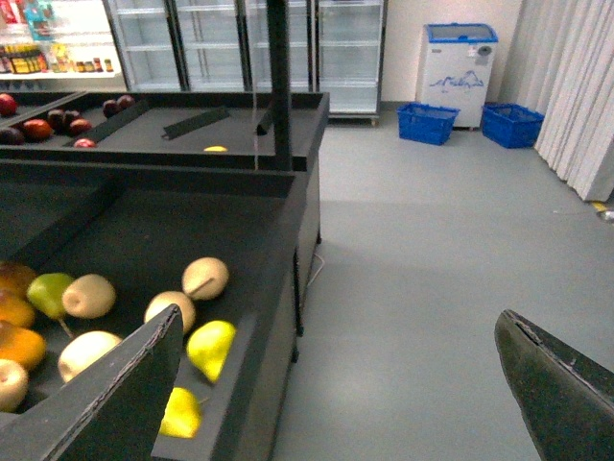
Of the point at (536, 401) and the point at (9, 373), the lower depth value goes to the point at (536, 401).
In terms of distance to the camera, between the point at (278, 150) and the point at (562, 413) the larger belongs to the point at (278, 150).
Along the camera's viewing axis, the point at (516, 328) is 9.1cm out.
